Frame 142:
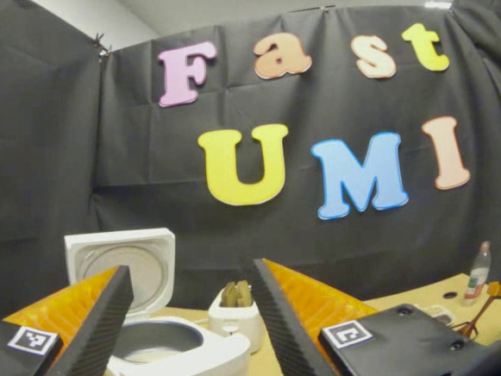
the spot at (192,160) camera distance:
109.3 cm.
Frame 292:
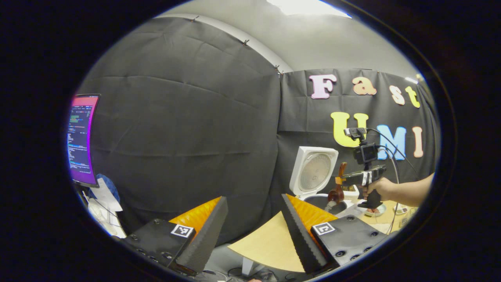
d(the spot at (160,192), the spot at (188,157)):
26.6 cm.
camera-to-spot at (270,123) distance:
117.7 cm.
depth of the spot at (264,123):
110.0 cm.
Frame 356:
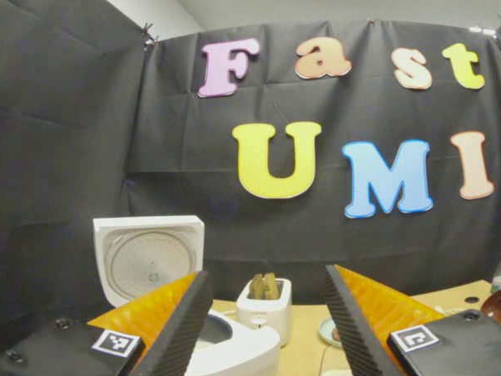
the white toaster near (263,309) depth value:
60.6 cm.
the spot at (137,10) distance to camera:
168.0 cm.
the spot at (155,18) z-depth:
196.1 cm.
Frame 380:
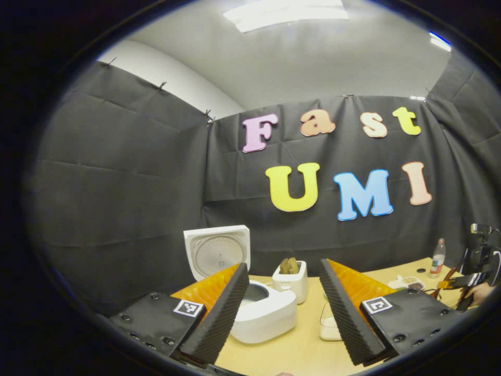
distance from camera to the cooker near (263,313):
30.4 cm.
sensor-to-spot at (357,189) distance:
83.3 cm.
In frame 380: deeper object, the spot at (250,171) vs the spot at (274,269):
The spot at (250,171).
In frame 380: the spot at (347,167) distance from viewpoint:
88.3 cm.
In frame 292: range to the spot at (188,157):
58.8 cm.
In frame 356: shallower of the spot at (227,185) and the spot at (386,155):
The spot at (386,155).
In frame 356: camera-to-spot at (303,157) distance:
99.0 cm.
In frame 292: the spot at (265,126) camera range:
111.3 cm.
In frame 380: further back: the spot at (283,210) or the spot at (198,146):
The spot at (198,146).
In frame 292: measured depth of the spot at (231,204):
83.9 cm.
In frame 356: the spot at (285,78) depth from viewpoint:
104.7 cm.
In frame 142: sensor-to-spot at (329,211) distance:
98.3 cm.
